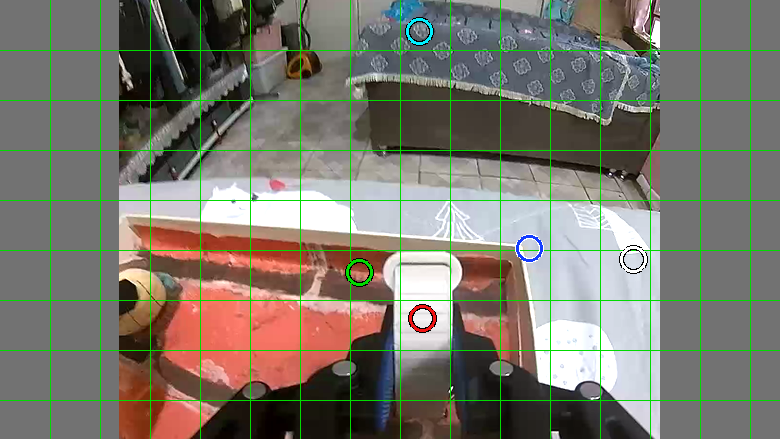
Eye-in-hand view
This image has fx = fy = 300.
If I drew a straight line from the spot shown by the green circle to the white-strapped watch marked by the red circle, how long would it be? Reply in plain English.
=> The distance separating the spot shown by the green circle and the white-strapped watch marked by the red circle is roughly 8.6 cm.
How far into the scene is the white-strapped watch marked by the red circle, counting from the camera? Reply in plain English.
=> Judging by eye, the white-strapped watch marked by the red circle is 10.0 cm from the camera.
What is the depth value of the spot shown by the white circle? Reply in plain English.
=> The distance between the lens and the spot shown by the white circle is 16.8 cm.
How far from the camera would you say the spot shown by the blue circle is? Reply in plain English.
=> The depth at the spot shown by the blue circle is 18.6 cm.
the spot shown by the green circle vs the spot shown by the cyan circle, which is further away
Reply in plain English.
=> Of the pair the spot shown by the green circle and the spot shown by the cyan circle, the one farther out is the spot shown by the cyan circle.
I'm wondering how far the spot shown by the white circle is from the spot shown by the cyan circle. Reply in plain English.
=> Taking depth into account, the spot shown by the cyan circle and the spot shown by the white circle are 120.6 cm apart.
